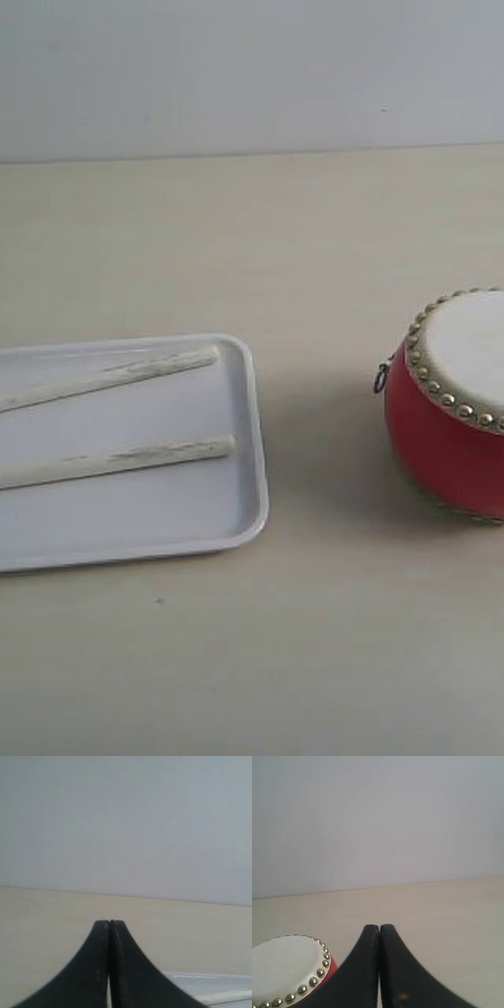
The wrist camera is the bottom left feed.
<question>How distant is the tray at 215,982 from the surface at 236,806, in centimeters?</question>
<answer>My estimate is 39 cm.</answer>
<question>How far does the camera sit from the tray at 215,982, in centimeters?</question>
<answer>Close to 44 cm.</answer>
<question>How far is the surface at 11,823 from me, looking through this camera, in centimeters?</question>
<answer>61 cm.</answer>
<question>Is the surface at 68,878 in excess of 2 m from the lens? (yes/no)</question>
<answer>No</answer>
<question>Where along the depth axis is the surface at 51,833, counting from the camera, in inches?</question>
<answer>Approximately 25 in.</answer>
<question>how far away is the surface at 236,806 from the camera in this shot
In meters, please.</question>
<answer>Its depth is about 0.61 m.</answer>
